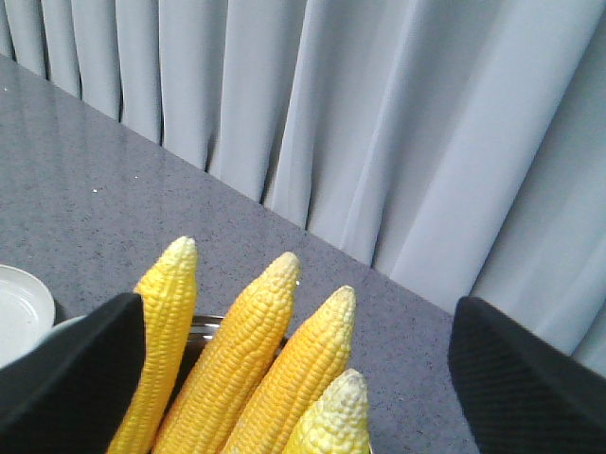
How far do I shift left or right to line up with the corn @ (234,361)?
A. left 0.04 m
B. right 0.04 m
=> A. left 0.04 m
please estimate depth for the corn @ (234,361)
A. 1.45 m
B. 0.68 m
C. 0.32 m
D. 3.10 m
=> C. 0.32 m
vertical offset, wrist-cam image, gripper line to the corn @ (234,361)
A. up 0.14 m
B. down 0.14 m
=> B. down 0.14 m
